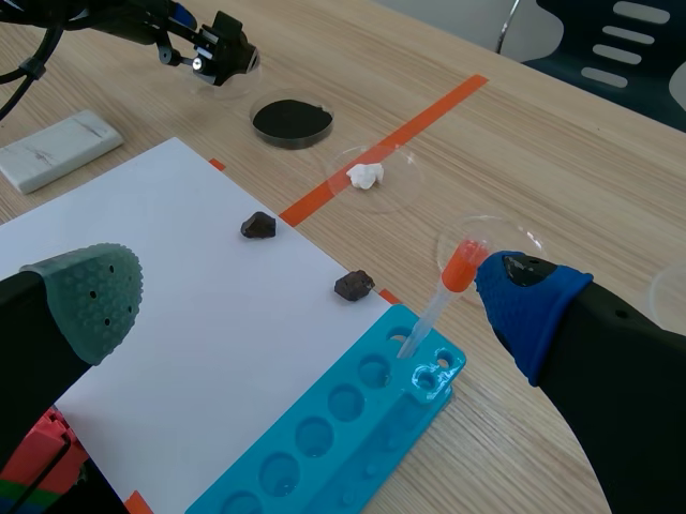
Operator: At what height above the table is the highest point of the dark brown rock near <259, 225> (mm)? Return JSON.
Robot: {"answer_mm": 17}
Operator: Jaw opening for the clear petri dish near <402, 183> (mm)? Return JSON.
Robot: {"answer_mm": 92}
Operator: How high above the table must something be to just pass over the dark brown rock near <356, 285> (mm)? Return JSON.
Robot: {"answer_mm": 19}
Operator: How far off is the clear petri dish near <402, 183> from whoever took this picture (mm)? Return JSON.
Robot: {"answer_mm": 398}
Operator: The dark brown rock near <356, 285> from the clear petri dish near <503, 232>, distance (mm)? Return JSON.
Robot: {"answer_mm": 147}
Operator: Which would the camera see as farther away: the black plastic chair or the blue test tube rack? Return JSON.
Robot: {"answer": "black plastic chair"}
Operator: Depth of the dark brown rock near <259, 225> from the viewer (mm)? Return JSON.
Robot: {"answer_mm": 346}
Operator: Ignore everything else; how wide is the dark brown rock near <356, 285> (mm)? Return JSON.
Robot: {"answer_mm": 25}
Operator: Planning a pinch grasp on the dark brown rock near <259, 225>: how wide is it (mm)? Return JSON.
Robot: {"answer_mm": 28}
